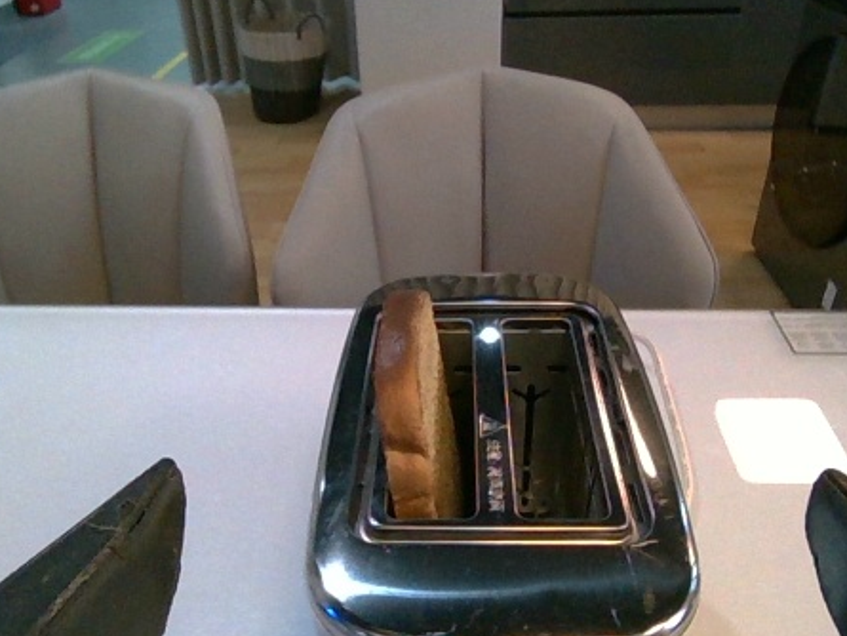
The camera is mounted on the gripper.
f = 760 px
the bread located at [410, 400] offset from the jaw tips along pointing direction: 0.17 metres
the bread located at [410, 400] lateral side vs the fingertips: left
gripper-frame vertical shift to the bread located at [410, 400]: down 0.11 metres
